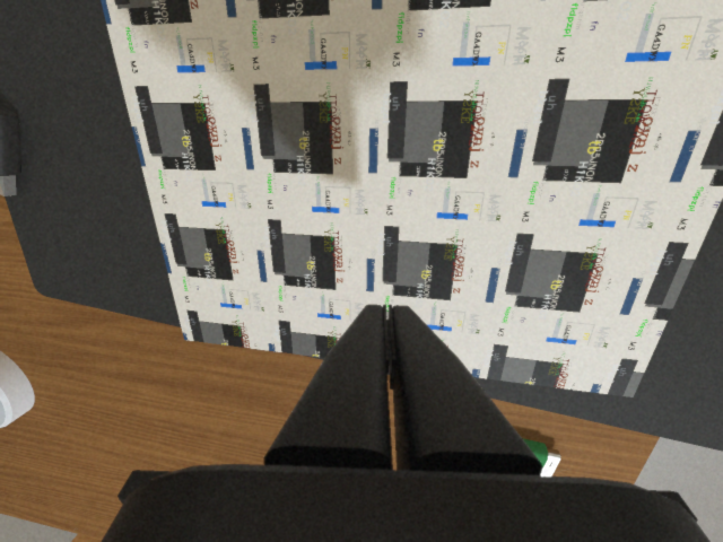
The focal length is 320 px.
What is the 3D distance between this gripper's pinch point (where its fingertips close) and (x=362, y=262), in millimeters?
57

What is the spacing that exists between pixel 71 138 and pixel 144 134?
50 mm

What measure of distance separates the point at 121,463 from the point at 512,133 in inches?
17.23

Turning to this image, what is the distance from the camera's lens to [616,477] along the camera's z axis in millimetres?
213

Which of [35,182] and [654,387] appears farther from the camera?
[35,182]

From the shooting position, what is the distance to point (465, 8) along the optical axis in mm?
133

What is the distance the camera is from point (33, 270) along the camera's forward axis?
9.29 inches

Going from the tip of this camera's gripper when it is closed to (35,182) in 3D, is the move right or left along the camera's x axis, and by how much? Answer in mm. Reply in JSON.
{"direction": "left", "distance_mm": 223}

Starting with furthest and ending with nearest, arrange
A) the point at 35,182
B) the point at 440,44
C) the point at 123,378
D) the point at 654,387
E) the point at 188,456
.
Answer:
the point at 188,456
the point at 123,378
the point at 35,182
the point at 654,387
the point at 440,44

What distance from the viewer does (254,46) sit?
0.152 m

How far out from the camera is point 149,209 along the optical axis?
198mm

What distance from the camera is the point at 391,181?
16.5 centimetres

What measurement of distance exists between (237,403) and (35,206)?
19.6 cm

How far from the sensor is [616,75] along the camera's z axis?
0.132m

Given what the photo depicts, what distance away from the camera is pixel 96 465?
32.7 cm

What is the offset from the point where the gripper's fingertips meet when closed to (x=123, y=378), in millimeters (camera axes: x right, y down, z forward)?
(-211, 70, 131)

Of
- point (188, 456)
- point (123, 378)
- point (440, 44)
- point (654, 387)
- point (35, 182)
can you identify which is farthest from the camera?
point (188, 456)

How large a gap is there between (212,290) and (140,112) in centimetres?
11.0

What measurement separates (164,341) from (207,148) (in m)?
0.152

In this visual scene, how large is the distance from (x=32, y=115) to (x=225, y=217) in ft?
0.422

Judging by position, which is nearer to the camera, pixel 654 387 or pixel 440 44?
pixel 440 44

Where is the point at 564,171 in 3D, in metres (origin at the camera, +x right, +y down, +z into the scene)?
(0.095, -0.047, 0.149)

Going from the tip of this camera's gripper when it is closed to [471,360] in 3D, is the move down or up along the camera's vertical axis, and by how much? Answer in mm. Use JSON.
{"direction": "down", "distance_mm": 36}

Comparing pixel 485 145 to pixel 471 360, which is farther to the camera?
pixel 471 360

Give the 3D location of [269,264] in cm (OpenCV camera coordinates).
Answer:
(-5.7, -0.4, 19.7)

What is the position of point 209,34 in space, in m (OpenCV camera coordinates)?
(-0.074, -0.115, 0.154)

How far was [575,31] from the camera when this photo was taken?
129mm
